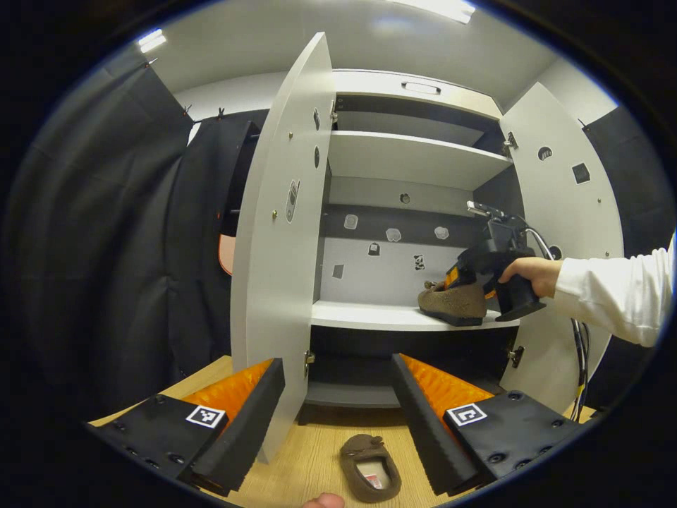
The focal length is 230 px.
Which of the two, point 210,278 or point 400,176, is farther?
point 210,278

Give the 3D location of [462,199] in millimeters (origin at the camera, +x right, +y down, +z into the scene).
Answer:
(442, -223, 700)

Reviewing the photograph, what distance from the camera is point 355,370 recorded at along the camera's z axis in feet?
1.770

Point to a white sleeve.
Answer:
[619, 295]

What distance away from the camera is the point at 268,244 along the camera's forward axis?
191mm

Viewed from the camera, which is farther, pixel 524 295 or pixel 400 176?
pixel 400 176

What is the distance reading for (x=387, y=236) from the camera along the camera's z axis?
0.708 m

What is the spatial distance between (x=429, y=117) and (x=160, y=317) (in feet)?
4.724

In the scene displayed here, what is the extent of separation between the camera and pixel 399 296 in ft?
2.296

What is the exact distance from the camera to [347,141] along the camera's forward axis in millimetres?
520

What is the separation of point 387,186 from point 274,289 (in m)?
0.618

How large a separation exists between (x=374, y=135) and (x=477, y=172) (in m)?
0.351

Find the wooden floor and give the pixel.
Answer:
[302, 458]

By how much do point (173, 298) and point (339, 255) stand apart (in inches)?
34.07

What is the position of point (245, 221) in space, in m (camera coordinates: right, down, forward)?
(-0.071, -0.029, 0.161)

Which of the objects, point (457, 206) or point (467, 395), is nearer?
point (467, 395)

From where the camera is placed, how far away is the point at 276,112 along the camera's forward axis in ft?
0.580

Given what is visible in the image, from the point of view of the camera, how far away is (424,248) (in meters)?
0.701

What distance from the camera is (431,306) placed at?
45.8cm
